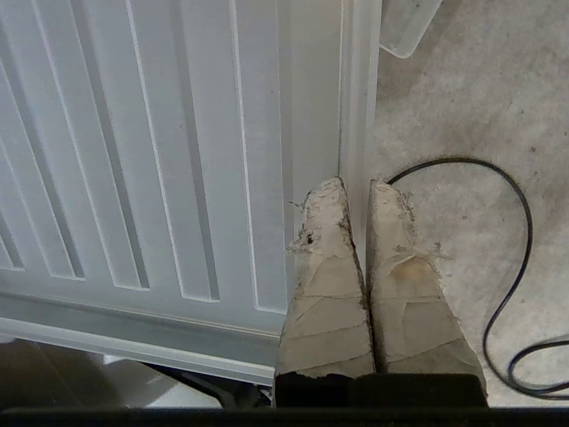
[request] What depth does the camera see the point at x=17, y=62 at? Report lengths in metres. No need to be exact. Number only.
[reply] 0.19
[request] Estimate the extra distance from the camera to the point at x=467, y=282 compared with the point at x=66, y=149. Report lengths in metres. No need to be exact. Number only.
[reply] 0.30
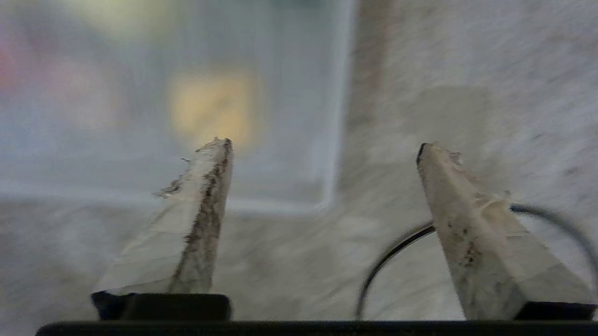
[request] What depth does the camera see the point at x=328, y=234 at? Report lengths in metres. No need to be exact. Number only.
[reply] 0.29
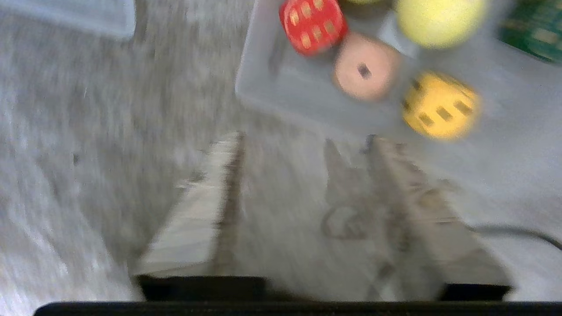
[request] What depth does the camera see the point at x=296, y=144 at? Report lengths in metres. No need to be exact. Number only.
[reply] 0.35
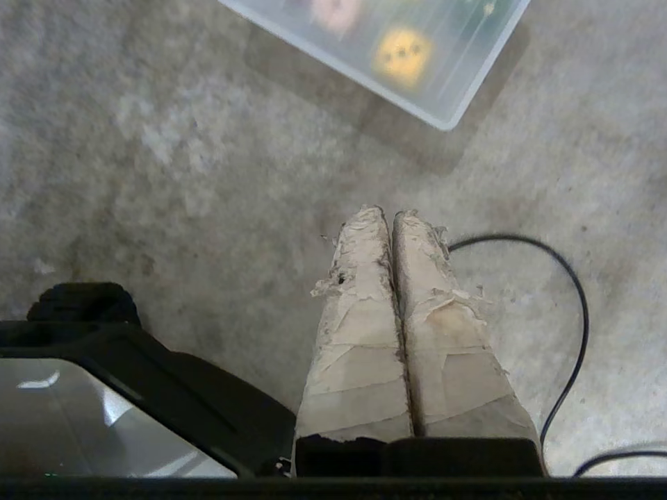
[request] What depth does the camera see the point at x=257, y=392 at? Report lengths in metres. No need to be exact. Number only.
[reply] 0.56
